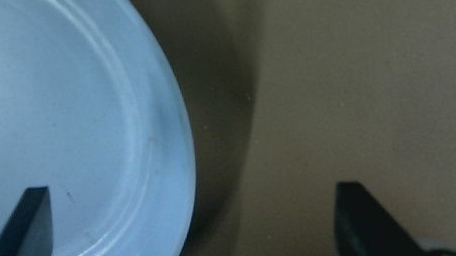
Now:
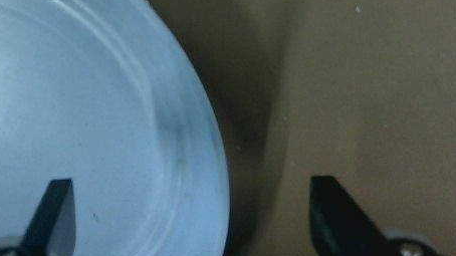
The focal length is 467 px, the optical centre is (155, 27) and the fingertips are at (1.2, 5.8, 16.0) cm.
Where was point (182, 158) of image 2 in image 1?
[152, 137]
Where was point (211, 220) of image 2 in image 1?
[179, 194]
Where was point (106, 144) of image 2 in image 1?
[80, 124]
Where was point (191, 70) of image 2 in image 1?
[161, 54]
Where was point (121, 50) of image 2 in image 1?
[93, 34]
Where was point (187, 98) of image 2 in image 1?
[156, 81]
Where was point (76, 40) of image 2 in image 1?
[50, 24]
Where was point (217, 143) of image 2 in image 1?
[184, 122]
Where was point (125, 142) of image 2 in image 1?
[97, 122]
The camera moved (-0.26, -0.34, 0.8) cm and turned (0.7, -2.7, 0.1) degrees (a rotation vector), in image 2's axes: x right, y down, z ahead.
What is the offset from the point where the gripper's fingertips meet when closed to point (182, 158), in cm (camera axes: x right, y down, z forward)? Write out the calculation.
Same point in image 1: (152, 137)
Lens distortion: small
Without the rotation = (152, 137) rotated by (-0.7, 2.7, -0.1) degrees = (174, 143)
Shift in y = 143 - 158 = -15 px
Pixels from centre = 143 - 27 = 116 px
Depth = (focal length * move down - pixels from centre * move ahead) / shift = (467 * (-0.34) - 116 * 0.8) / (-15) = (-158.78 - 92.8) / (-15) = -251.58 / (-15) = 16.8 cm
Right of the camera = (x - centre x) * depth / focal length = (182 - 155) * 16.8 / 467 = 1.0 cm
Down from the camera = (y - centre y) * depth / focal length = (158 - 27) * 16.8 / 467 = 4.7 cm
From the fingertips = (right, down, depth) - fingertips = (1.0, 4.7, 16.8) - (1.2, 5.8, 16.0) = (-0.2, -1.1, 0.8) cm
Would closing now pinch that exact spot? maybe
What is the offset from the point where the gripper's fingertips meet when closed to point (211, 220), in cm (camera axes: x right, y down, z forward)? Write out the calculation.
Same point in image 1: (179, 194)
Lens distortion: small
Without the rotation = (179, 194) rotated by (-0.7, 2.7, -0.1) degrees = (202, 201)
Shift in y = 201 - 220 = -19 px
Pixels from centre = 201 - 27 = 174 px
Depth = (focal length * move down - pixels from centre * move ahead) / shift = (467 * (-0.34) - 174 * 0.8) / (-19) = (-158.78 - 139.2) / (-19) = -297.98 / (-19) = 15.7 cm
Right of the camera = (x - centre x) * depth / focal length = (211 - 155) * 15.7 / 467 = 1.9 cm
Down from the camera = (y - centre y) * depth / focal length = (220 - 27) * 15.7 / 467 = 6.5 cm
From the fingertips = (right, down, depth) - fingertips = (1.9, 6.5, 15.7) - (1.2, 5.8, 16.0) = (0.7, 0.7, -0.3) cm
Would closing now pinch that exact spot? yes
